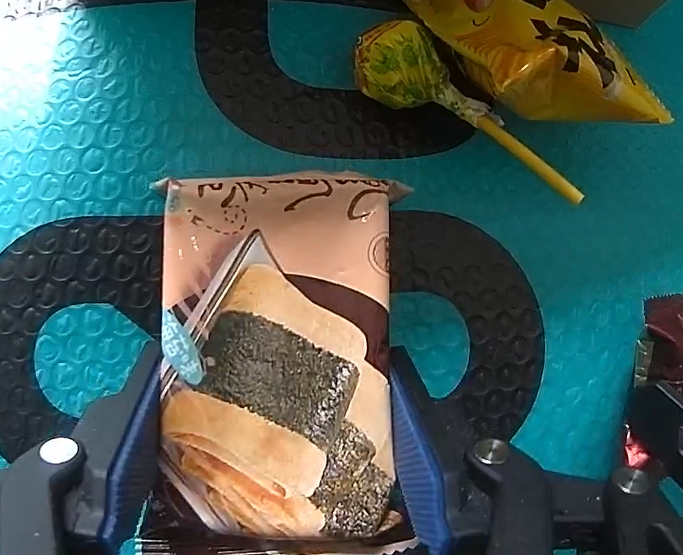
Tell which is farther away: pixel <560, 91> or pixel <341, 49>. pixel <341, 49>
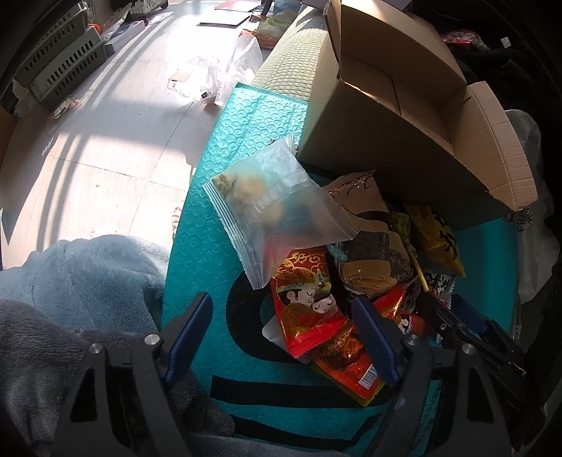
Tell which is farther away: pixel <296, 76> or pixel <122, 281>. pixel <296, 76>
